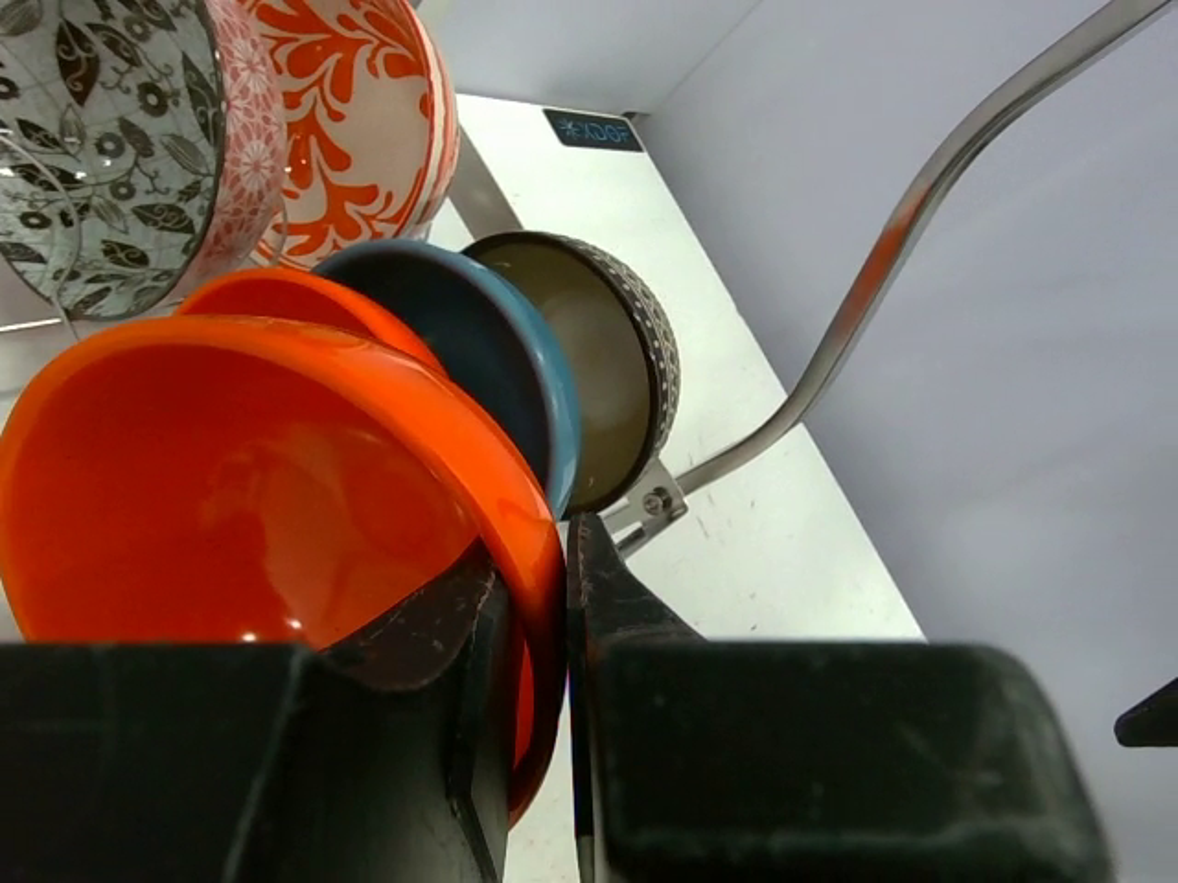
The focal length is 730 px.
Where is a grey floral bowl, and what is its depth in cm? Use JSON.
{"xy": [113, 92], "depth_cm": 24.5}
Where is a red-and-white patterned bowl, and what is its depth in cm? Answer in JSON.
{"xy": [361, 72], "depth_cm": 29.2}
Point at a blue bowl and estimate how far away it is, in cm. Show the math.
Location: (492, 341)
Edge pixels: (376, 241), (579, 446)
Apparent span = sqrt((579 - 376)^2 + (446 - 241)^2) = 289 px
True span: about 8.7 cm
Depth = focal length * true span / apparent span = 730 * 8.7 / 289 = 22.0 cm
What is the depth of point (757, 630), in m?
0.447
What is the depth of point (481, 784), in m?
0.072
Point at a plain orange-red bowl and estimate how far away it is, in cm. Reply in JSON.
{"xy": [218, 477], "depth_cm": 16.4}
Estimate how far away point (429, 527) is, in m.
0.166
